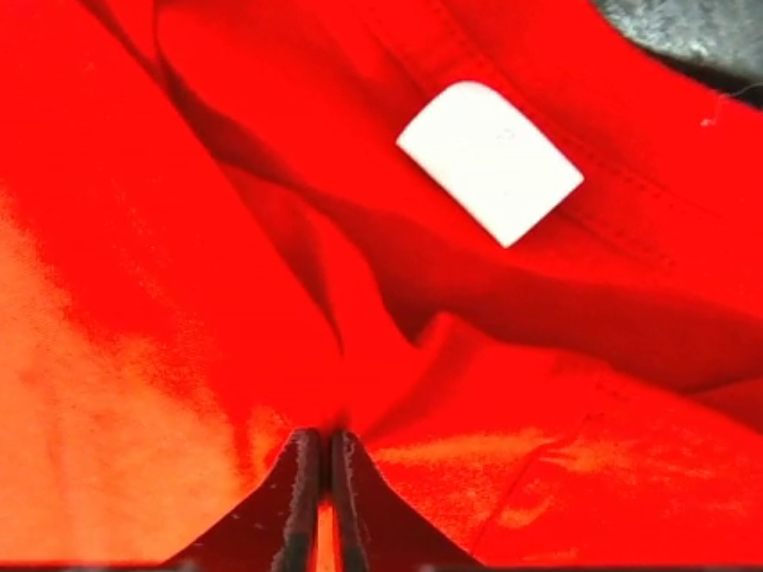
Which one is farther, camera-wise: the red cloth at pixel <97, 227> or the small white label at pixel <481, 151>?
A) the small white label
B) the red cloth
B
